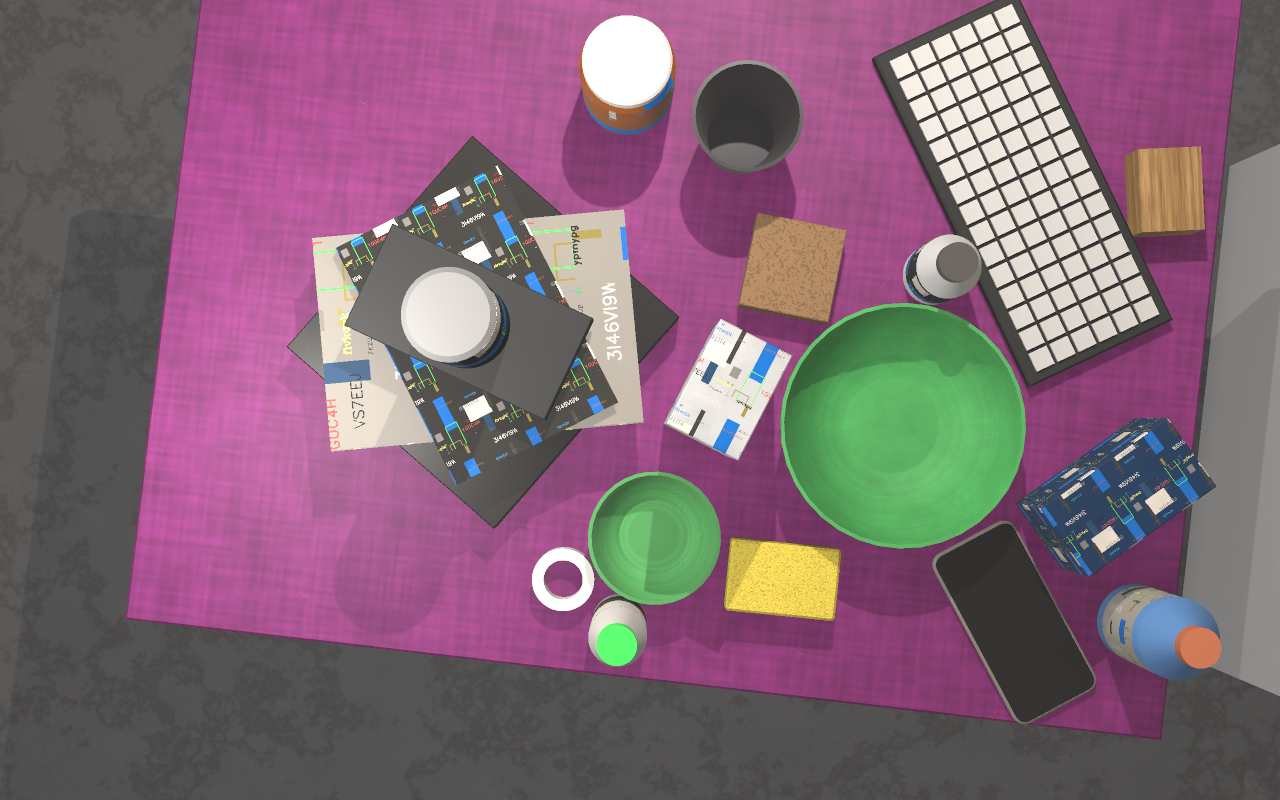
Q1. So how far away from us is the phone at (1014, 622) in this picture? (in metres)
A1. Approx. 1.29 m

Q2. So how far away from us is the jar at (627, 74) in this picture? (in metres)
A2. Approx. 1.20 m

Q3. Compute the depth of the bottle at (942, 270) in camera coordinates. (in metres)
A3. Approx. 1.20 m

